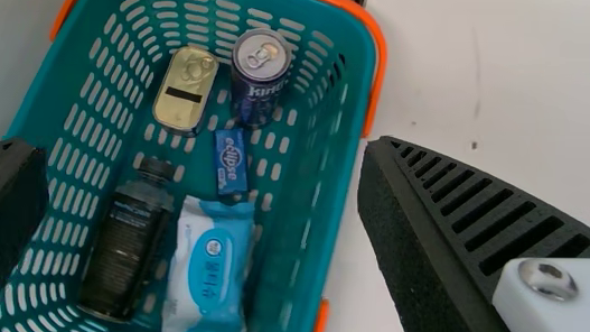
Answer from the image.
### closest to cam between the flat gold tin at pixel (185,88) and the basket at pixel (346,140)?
The basket.

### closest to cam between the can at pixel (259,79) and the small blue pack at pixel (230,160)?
The can.

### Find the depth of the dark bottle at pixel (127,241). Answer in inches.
17.1 in.

